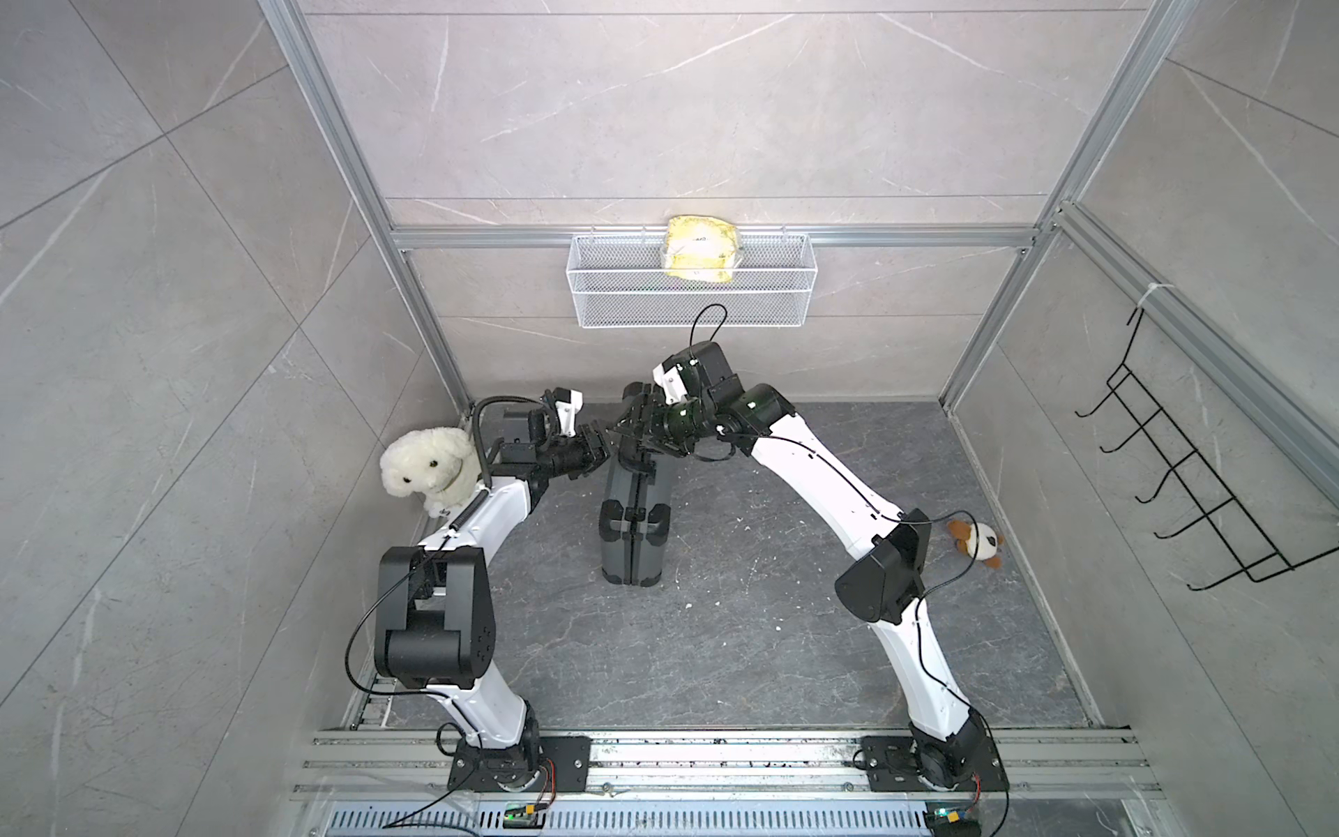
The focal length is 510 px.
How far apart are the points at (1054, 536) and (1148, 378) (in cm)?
33.8
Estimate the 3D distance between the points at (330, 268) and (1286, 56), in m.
1.28
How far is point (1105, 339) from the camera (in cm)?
83.1
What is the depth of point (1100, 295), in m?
0.84
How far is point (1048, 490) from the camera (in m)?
0.97
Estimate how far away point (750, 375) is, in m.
1.21
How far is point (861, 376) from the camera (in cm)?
121.5
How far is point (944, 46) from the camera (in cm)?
73.4
